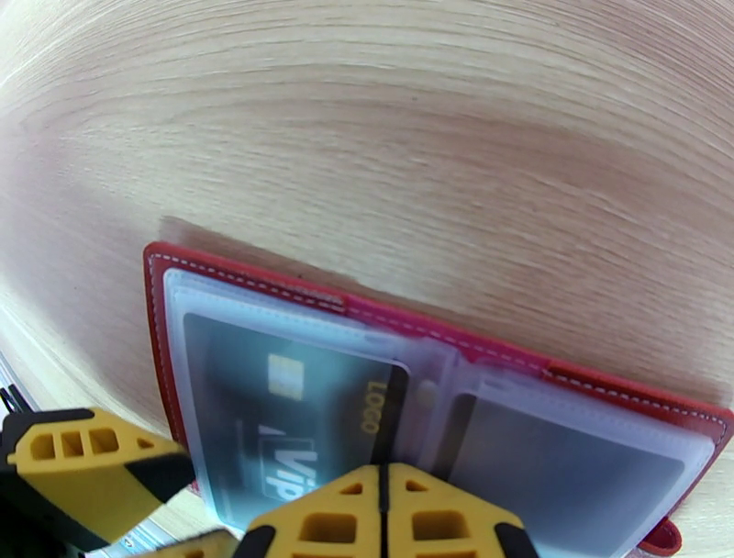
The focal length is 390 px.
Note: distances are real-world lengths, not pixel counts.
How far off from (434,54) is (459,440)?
0.078m

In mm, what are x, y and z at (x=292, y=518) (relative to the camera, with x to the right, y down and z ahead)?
(-17, 45, 64)

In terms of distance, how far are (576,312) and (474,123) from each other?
0.040 m

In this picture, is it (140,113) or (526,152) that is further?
(140,113)

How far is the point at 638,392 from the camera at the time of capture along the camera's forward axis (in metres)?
0.066

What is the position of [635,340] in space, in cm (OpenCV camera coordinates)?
(5.1, 1.1, 6.5)

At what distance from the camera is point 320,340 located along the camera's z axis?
80mm

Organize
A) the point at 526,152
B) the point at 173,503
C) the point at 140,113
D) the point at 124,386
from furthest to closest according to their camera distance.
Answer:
the point at 173,503 → the point at 124,386 → the point at 140,113 → the point at 526,152

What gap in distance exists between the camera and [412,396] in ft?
0.260

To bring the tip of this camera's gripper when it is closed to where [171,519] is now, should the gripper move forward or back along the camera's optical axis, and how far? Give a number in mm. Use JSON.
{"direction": "forward", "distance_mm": 76}

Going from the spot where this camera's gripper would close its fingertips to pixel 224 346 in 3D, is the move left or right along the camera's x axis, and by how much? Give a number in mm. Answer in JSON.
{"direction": "left", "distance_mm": 40}

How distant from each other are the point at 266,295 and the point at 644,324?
81 millimetres

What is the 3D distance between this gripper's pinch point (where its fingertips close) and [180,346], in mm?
65

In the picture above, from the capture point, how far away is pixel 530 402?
7.2 centimetres

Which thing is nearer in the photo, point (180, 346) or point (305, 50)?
point (305, 50)

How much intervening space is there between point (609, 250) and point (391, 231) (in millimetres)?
42

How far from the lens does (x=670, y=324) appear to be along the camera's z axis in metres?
0.061

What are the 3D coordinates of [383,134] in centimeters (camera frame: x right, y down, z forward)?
(0.0, -2.9, 6.9)

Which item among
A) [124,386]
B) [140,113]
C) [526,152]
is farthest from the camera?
[124,386]

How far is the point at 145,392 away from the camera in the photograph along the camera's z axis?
0.124 metres

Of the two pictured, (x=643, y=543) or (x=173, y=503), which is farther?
(x=173, y=503)

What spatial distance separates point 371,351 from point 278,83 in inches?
2.36

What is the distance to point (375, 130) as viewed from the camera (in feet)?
0.226

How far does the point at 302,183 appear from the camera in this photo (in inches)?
3.03

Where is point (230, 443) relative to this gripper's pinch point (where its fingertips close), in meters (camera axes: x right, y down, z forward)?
(-0.045, -0.005, 0.008)

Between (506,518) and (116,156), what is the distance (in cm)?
14.1

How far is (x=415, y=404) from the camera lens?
80 millimetres
